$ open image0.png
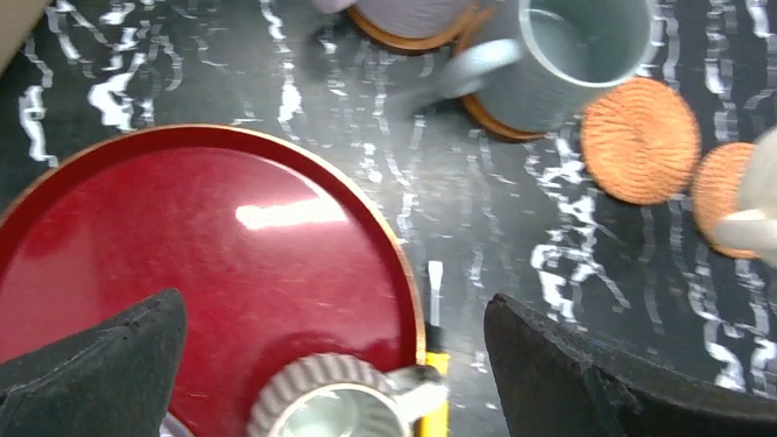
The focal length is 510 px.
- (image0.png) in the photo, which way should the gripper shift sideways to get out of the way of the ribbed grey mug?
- left
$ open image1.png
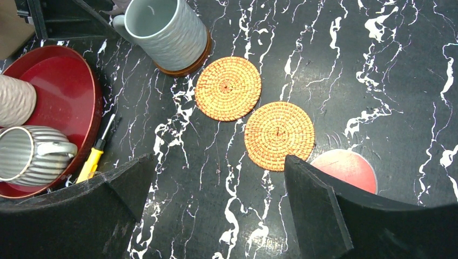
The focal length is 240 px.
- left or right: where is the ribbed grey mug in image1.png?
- left
